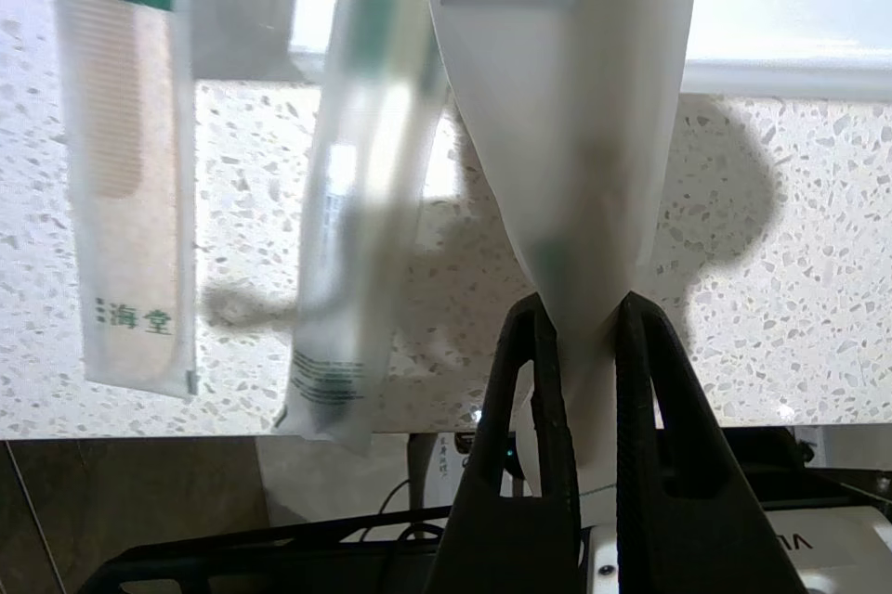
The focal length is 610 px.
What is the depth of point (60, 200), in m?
0.194
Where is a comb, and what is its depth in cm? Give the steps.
Pixel: (131, 204)
Endpoints: (70, 201), (193, 194)
Size in pixels = √((193 - 70)² + (201 - 194)²) = 123 px
Actual size ≈ 3.9 cm
Depth = focal length · actual size / size in pixels = 610 · 3.9 / 123 = 19.3 cm
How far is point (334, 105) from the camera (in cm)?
18.4
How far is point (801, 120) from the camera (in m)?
0.203
